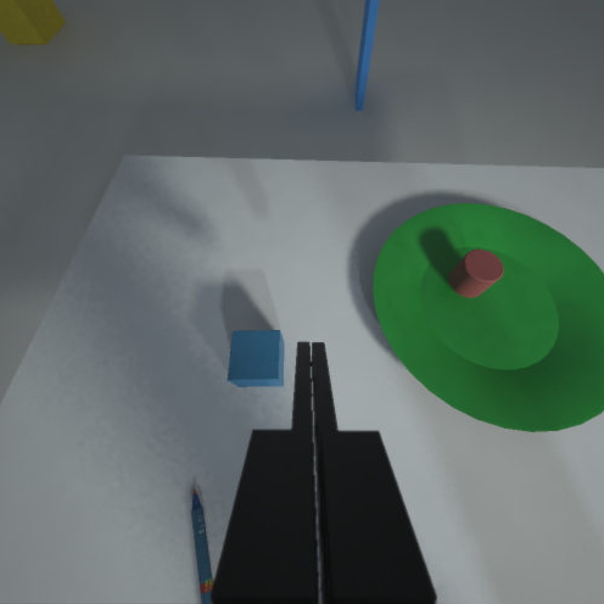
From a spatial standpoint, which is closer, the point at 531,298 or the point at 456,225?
the point at 531,298

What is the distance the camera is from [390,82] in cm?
175.3

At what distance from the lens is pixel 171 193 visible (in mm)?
320

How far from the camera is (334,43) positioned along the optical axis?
6.441 ft

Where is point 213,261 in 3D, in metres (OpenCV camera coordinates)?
(-0.087, -0.040, 0.281)

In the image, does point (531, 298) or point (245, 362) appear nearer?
point (245, 362)

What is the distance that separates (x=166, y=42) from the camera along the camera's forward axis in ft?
6.672

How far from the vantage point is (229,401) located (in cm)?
22.9

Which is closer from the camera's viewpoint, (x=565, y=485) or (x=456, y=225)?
(x=565, y=485)

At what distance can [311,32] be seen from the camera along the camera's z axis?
203.5 cm

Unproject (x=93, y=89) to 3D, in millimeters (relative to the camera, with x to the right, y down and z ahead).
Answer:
(-1353, -1370, 1814)

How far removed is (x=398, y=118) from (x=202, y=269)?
71.16 inches

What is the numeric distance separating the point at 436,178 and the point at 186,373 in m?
0.326

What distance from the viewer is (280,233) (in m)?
0.292

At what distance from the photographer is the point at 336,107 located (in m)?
1.664

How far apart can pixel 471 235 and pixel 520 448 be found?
18.3cm

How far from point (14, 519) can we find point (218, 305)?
0.195 m
